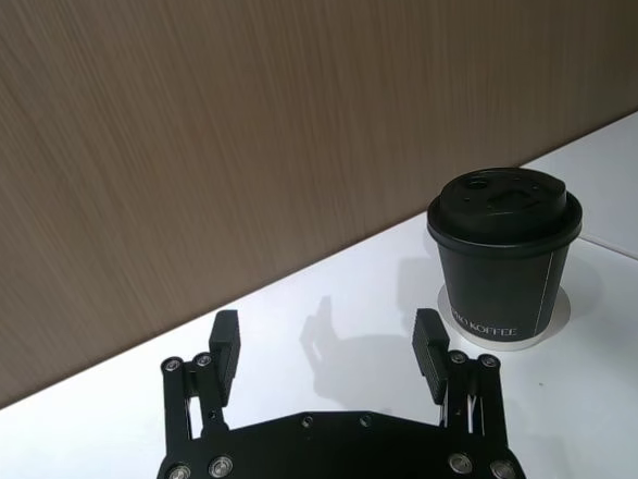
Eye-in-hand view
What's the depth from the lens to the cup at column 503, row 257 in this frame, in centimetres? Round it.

about 22 centimetres

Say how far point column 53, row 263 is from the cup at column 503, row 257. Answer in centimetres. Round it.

about 32 centimetres

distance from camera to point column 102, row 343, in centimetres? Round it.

about 37 centimetres

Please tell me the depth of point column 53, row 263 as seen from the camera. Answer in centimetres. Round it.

about 32 centimetres

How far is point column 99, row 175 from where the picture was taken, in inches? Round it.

about 12 inches

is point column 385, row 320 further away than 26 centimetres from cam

yes

